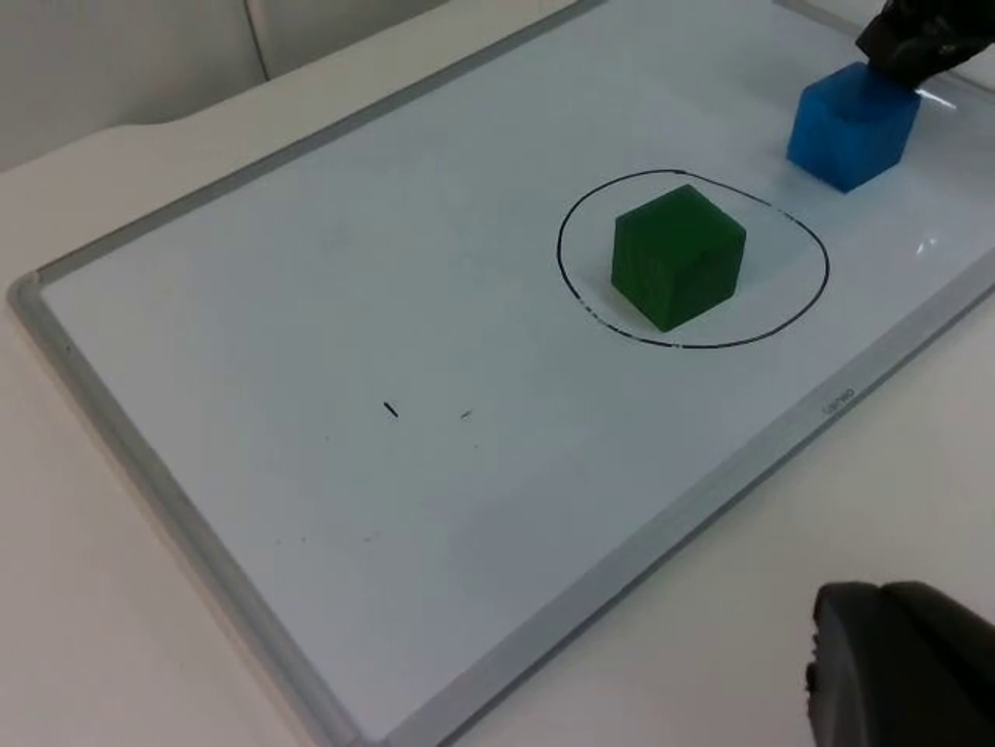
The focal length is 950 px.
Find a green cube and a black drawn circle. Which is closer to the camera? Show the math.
Green cube: pixel (680, 257), depth ~ 49.0 cm
Black drawn circle: pixel (821, 268), depth ~ 55.1 cm
Depths: 49.0 < 55.1
Closer: green cube
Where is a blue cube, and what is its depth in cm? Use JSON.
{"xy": [848, 126], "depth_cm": 57.7}
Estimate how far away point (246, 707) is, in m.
0.403
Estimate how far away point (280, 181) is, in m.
0.638
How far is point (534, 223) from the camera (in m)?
0.594
